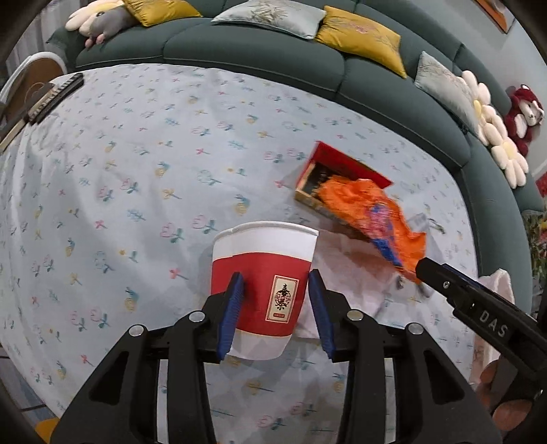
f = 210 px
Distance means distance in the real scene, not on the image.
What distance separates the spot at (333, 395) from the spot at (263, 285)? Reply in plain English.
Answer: Straight line: 13.6 centimeters.
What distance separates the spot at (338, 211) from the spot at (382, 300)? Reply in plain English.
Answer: Straight line: 10.9 centimeters.
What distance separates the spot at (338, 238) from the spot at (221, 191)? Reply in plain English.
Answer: Straight line: 12.7 centimeters.
